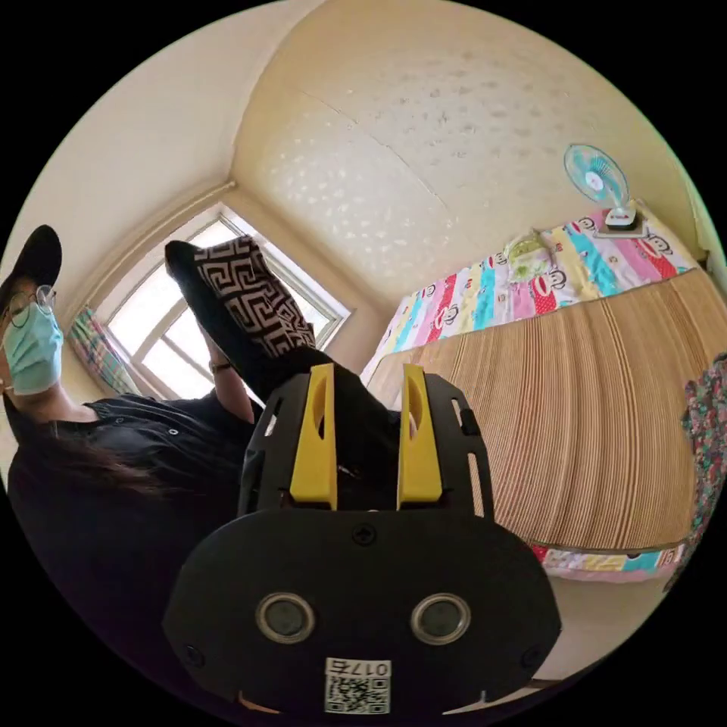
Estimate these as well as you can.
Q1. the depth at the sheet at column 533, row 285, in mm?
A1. ~716 millimeters

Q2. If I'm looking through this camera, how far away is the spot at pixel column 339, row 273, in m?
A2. ~2.010 meters

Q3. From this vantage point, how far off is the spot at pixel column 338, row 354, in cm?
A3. ~196.5 centimeters

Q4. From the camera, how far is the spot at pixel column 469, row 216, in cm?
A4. ~100.2 centimeters

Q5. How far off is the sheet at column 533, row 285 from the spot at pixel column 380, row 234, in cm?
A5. ~117.1 centimeters

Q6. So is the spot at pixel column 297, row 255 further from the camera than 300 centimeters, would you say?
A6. no

